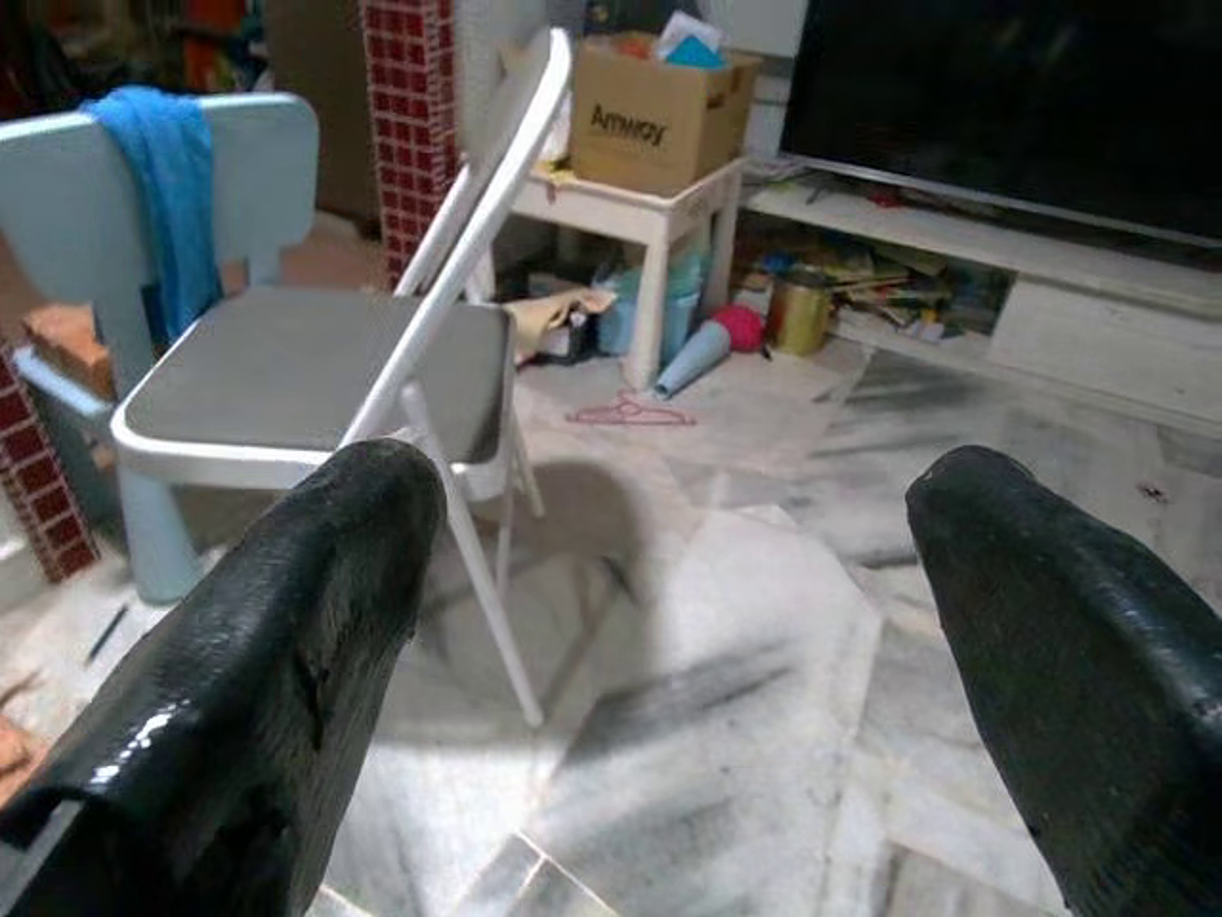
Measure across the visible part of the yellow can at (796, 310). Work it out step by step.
Real span ~ 14.0 cm
Endpoints: (769, 307), (830, 315)
Span in the image = sqrt((830 - 769)**2 + (315 - 307)**2) = 62 px
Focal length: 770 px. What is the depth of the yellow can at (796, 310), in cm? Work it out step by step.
Distance from the camera = focal length * real span / span in the image = 770 * 14.0 / 62 = 173.9 cm
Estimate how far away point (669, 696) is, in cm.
98.5
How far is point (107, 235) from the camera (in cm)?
80.4
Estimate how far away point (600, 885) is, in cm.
79.5
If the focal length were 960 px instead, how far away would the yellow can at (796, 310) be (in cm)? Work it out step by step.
Distance from the camera = focal length * real span / span in the image = 960 * 14.0 / 62 = 216.8 cm
